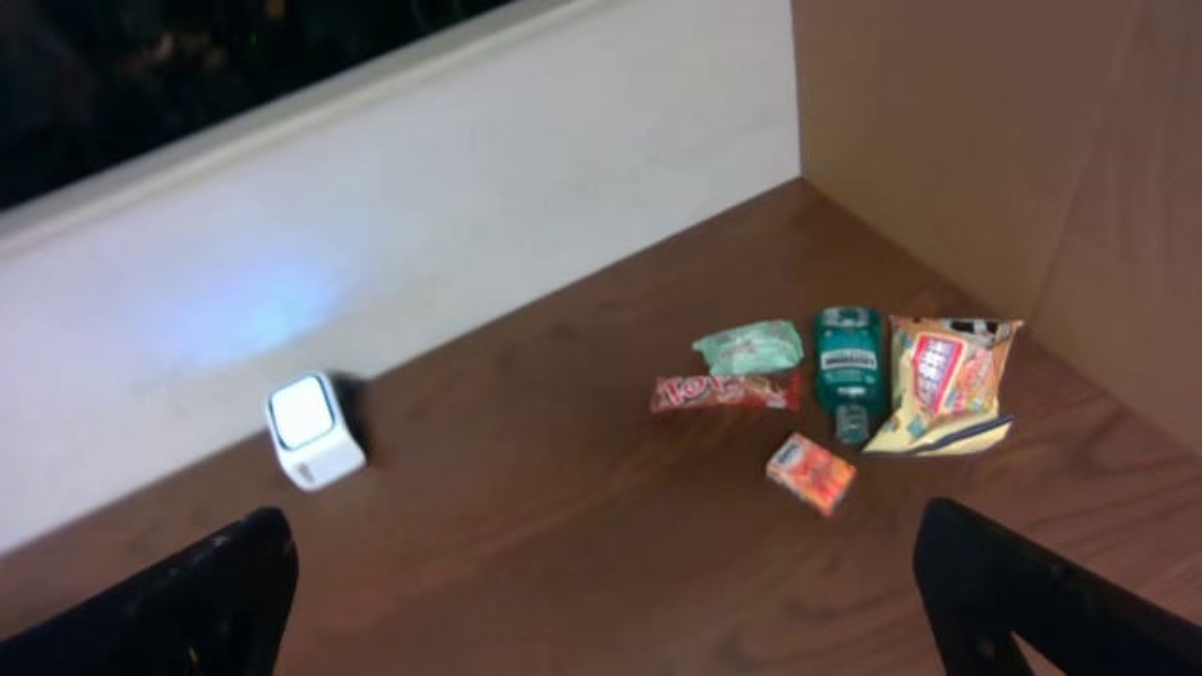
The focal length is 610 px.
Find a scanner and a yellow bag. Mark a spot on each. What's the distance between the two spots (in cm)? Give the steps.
Scanner: at (312, 432), depth ≈ 74.7 cm
Yellow bag: at (949, 376), depth ≈ 59.8 cm
Gap across the image ≈ 70.2 cm
Depth gap = 74.7 − 59.8 = 14.9 cm
Distance = √(gap across the image² + depth gap²) = √(70.2² + 14.9²) = 71.8 cm
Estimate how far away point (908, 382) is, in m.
0.609
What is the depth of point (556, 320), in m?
0.874
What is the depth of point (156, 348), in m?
0.719
